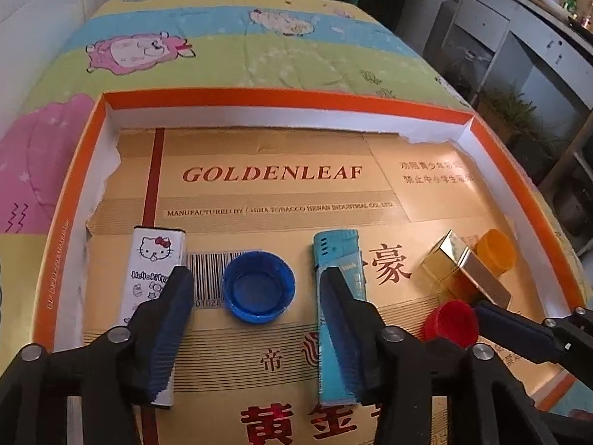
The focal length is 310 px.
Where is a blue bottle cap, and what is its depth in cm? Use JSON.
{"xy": [259, 287], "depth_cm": 13.5}
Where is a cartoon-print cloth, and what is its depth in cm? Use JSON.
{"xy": [254, 48], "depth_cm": 31.1}
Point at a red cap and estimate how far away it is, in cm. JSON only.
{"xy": [452, 319], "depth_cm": 12.7}
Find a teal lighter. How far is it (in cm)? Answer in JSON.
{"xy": [339, 253], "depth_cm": 14.1}
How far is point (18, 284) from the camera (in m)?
0.119
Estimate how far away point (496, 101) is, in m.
1.032
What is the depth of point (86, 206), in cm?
14.5
